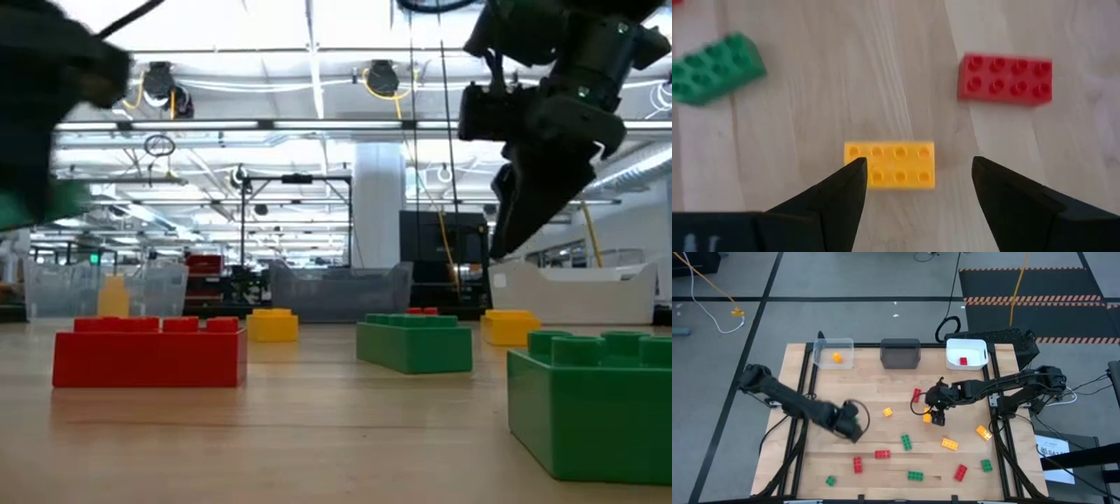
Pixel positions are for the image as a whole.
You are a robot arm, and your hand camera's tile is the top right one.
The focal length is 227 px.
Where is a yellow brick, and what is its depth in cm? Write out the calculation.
Pixel: (890, 166)
Opposite edges: (889, 142), (889, 188)
Size in pixels = 188 - 142 = 46 px
Physical size ≈ 3.2 cm
Depth = focal length · physical size / size in pixels = 227 · 3.2 / 46 = 15.8 cm
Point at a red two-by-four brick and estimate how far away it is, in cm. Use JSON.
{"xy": [1005, 79], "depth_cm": 16.3}
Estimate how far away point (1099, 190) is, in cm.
16.9
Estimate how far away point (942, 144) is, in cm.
17.6
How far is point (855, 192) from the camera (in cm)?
8.5
